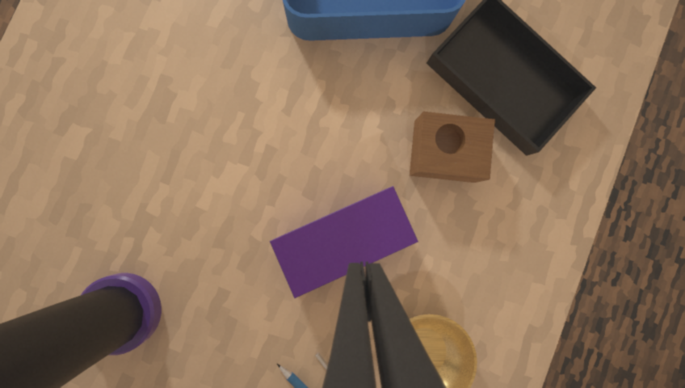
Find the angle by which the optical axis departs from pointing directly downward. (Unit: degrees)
4
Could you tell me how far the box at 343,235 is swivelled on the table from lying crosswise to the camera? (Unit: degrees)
24
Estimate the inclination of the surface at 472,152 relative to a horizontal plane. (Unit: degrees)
0
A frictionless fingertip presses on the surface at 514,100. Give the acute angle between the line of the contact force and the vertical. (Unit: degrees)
0
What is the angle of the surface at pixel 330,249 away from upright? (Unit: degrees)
90
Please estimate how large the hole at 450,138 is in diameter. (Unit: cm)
4
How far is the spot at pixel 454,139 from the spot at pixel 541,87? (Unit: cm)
14
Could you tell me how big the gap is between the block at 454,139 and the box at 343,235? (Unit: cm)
3
